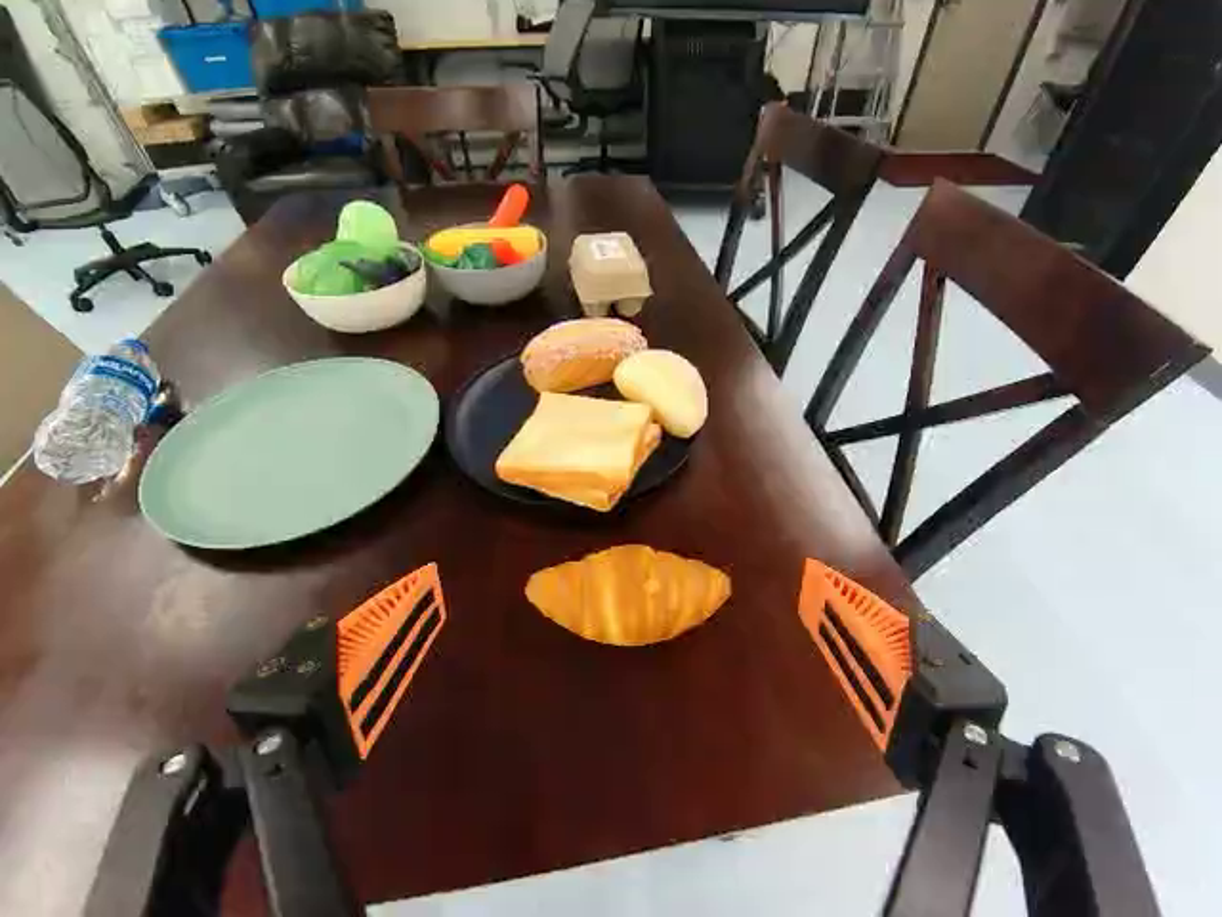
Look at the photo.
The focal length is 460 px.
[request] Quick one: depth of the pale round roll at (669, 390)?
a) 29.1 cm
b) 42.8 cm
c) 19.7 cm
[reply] b
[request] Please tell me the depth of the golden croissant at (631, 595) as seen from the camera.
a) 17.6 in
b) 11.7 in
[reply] b
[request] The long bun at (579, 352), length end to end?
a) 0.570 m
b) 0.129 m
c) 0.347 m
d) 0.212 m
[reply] b
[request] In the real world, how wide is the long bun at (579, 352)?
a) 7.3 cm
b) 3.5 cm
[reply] a
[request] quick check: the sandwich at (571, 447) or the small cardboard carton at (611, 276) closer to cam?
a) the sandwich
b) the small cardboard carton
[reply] a
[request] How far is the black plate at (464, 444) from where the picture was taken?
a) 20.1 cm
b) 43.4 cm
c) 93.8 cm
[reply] b
